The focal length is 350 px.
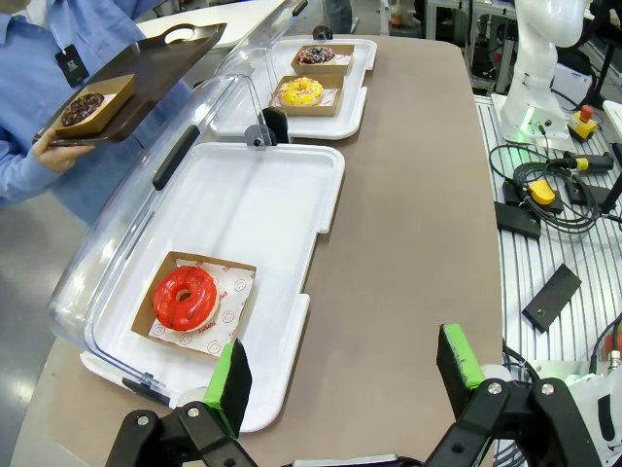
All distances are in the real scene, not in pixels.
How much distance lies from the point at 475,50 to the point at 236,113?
2.419 meters

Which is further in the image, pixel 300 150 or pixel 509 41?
pixel 509 41

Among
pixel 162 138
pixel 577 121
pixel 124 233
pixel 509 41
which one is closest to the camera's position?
pixel 124 233

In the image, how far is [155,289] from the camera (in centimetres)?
45.0

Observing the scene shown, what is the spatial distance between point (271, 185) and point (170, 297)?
0.820 ft

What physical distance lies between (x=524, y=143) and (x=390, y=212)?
0.561 metres

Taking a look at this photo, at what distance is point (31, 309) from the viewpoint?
1.549 m

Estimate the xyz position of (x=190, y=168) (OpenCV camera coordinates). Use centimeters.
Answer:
(-22.6, -13.0, 62.7)

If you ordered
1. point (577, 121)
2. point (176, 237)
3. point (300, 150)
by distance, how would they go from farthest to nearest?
point (577, 121), point (300, 150), point (176, 237)

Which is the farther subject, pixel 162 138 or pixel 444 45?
pixel 444 45

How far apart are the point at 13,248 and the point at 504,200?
2.762 metres

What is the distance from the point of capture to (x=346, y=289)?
18.02 inches

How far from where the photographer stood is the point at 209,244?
519 millimetres

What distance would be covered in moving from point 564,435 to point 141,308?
0.468m

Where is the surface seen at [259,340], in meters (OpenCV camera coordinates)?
(-0.063, 0.126, 0.420)

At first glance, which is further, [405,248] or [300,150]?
[300,150]

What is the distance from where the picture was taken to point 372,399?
36.9 cm

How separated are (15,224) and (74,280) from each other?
8.528ft

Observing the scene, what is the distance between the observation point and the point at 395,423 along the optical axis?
0.349 meters

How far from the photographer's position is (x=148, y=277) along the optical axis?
19.40 inches

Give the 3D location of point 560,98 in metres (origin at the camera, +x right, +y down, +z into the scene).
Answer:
(1.595, -0.888, 1.723)

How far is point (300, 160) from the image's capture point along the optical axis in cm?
59.7

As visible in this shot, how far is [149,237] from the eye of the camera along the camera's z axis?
21.10 inches
